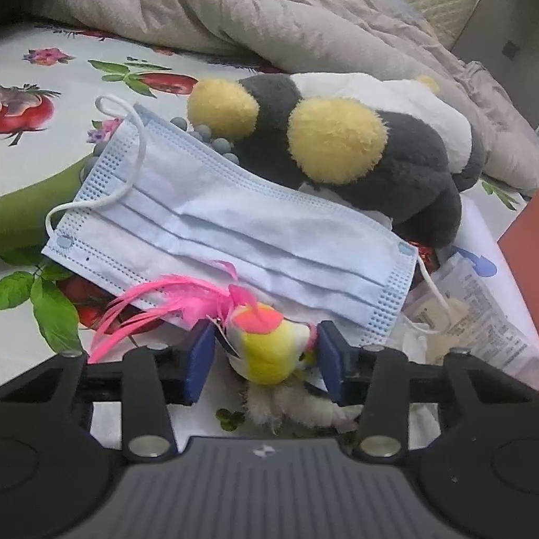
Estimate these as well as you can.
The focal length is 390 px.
the small yellow toy bird at (267, 353) span across = 33mm
nearest pick (the grey-and-white penguin plush at (351, 156), the small yellow toy bird at (267, 353)) = the small yellow toy bird
distance between the small yellow toy bird at (267, 353) and the pale blue face mask at (236, 229) = 75mm
estimated depth of the pale blue face mask at (236, 229) = 196mm
